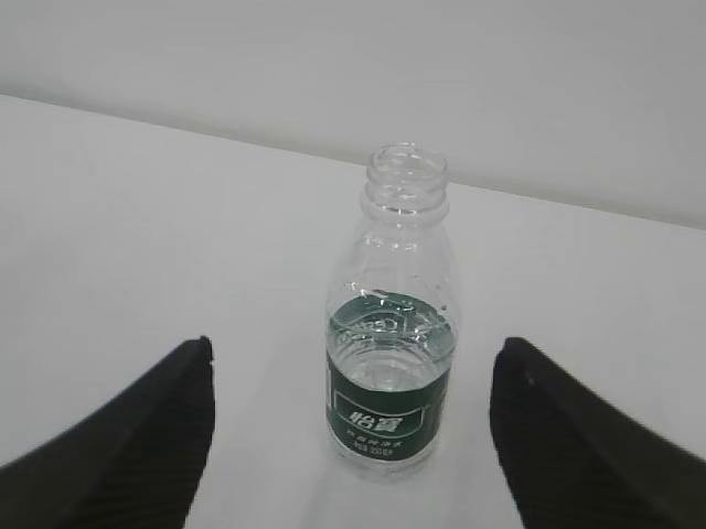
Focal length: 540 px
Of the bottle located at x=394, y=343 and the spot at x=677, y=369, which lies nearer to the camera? I'd say the bottle located at x=394, y=343.
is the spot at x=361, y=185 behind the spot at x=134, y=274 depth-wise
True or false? True.
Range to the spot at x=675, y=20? Maybe 15.4 inches.
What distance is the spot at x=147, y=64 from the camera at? Maybe 22.3 inches.
